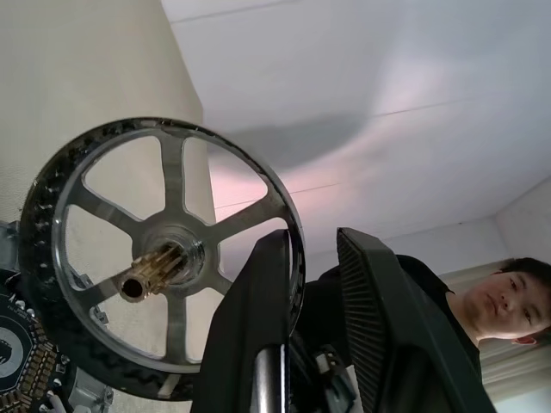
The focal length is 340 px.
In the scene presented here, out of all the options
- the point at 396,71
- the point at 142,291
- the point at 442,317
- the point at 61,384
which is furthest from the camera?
the point at 396,71

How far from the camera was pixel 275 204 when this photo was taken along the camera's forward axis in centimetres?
10.2

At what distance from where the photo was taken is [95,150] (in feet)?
0.340

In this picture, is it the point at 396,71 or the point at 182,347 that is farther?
the point at 396,71

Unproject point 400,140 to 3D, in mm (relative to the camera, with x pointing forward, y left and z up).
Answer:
(904, -333, 182)

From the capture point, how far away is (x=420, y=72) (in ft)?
2.478

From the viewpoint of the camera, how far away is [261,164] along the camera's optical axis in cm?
10.0

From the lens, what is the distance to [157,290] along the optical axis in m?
0.097

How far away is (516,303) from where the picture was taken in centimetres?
83.2

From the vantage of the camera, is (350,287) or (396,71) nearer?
(350,287)

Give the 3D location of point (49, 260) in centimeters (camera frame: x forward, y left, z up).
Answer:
(10.3, 6.9, -1.6)

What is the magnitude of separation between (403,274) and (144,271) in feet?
0.221

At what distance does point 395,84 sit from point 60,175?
796 millimetres

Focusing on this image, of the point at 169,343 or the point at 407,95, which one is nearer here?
the point at 169,343

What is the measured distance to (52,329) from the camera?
0.104m

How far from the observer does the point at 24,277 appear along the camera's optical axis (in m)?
0.100

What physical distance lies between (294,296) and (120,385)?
0.062m

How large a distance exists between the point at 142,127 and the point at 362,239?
0.231ft

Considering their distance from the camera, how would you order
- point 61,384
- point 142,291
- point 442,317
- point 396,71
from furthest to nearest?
point 396,71 > point 61,384 > point 142,291 > point 442,317

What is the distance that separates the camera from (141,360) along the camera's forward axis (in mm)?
108

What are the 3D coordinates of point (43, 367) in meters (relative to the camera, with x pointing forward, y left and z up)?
(0.125, 0.086, -0.059)

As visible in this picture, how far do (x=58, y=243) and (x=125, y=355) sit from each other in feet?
0.137
